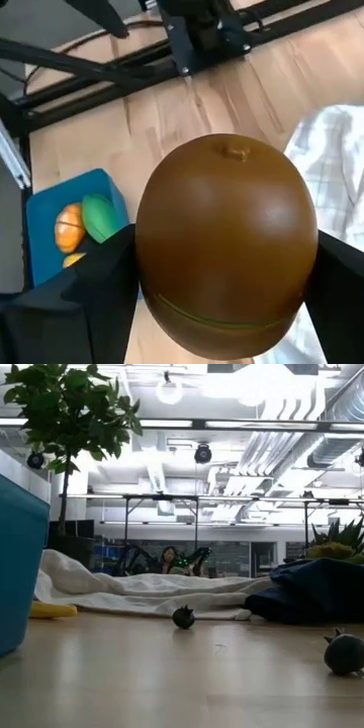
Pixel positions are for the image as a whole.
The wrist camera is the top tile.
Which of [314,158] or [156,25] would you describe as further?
[156,25]

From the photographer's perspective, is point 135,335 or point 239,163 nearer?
point 239,163

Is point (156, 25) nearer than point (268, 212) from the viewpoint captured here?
No

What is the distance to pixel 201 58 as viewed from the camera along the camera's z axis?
0.54 meters

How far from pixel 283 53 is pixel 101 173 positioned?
0.36 m

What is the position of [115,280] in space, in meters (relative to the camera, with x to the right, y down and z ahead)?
(-0.015, 0.022, 0.075)

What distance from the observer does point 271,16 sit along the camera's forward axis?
1.854ft

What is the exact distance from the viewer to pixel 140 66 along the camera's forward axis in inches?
22.87

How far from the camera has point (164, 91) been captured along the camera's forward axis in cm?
56.8

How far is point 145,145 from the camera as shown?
535 mm

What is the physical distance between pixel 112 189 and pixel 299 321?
0.29 m

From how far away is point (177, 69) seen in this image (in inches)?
21.66

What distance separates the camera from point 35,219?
46.2 centimetres

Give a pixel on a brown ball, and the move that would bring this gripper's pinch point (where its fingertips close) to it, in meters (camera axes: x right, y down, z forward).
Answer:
[227,243], offset (-0.003, -0.005, -0.037)

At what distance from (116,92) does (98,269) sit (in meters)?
0.55

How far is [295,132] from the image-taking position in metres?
0.45

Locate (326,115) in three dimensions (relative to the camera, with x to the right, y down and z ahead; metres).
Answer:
(0.187, -0.085, 0.415)

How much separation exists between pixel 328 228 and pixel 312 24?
355 millimetres
